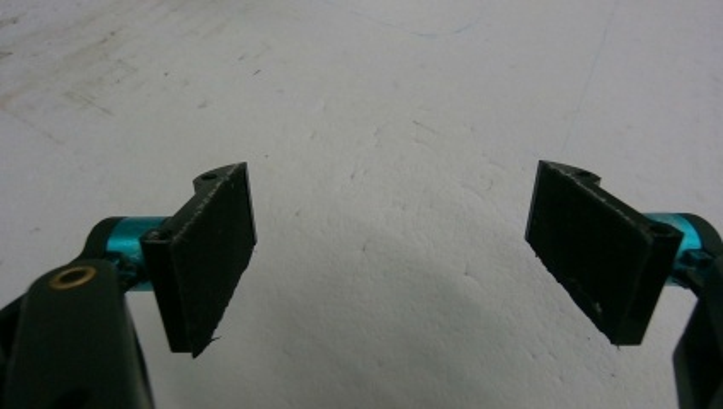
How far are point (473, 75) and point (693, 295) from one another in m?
0.13

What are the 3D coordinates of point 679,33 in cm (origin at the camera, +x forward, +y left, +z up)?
(22.3, -19.3, 10.4)

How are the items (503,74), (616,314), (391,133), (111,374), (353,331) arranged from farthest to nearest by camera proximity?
1. (503,74)
2. (391,133)
3. (353,331)
4. (616,314)
5. (111,374)

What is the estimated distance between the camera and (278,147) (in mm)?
159

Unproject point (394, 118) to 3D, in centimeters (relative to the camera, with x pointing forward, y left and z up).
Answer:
(17.2, -1.6, 4.0)

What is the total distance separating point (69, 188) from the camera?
143 mm

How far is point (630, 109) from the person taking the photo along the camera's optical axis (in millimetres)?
183

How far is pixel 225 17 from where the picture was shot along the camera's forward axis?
211 millimetres

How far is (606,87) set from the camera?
192 mm

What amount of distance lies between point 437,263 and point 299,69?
121mm

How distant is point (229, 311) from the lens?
12.0cm

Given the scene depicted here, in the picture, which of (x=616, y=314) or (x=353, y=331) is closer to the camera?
(x=616, y=314)

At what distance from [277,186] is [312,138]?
2.9cm

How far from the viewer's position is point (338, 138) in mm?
163

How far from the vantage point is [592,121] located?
0.580 ft

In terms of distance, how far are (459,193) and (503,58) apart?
0.10m

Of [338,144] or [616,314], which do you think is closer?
[616,314]

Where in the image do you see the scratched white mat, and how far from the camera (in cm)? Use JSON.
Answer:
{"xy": [384, 103], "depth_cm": 17.7}
